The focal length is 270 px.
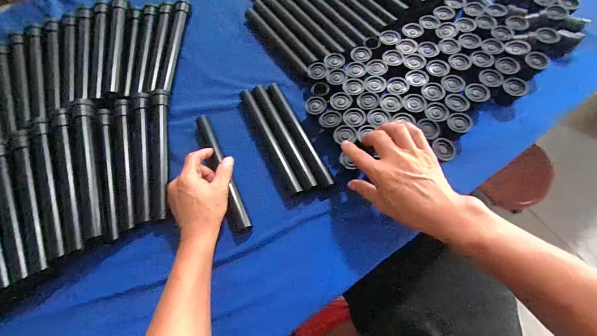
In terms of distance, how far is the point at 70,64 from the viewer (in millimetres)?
524

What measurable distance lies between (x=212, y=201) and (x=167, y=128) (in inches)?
7.51

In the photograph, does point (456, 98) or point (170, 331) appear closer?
point (170, 331)

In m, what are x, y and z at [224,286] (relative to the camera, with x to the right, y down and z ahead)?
(-0.103, 0.165, 0.378)

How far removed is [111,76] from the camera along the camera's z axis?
20.30 inches

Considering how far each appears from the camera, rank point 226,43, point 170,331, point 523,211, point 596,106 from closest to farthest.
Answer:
point 170,331, point 226,43, point 523,211, point 596,106

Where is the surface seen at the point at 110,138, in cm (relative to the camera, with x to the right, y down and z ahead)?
(-33.0, -5.1, 47.4)

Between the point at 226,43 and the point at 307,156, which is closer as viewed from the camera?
the point at 307,156

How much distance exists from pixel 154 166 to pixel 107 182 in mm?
75

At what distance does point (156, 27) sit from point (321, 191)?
1.653 feet

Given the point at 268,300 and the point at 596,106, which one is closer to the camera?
the point at 268,300

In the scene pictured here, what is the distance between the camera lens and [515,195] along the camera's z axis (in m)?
0.850

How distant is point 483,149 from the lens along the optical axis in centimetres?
42.8

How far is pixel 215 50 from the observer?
55.7cm

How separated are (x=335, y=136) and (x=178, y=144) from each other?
0.877ft

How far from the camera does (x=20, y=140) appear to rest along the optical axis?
0.451 m

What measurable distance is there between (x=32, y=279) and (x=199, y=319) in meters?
0.267

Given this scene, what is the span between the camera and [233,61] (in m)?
0.542

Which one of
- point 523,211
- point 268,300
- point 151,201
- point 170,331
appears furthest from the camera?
point 523,211

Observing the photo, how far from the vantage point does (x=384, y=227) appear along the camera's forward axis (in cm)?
38.6

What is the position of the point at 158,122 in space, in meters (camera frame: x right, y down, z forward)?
(-0.249, -0.081, 0.481)

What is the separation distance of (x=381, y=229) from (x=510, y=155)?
0.800ft

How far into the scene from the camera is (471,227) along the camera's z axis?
0.953 feet
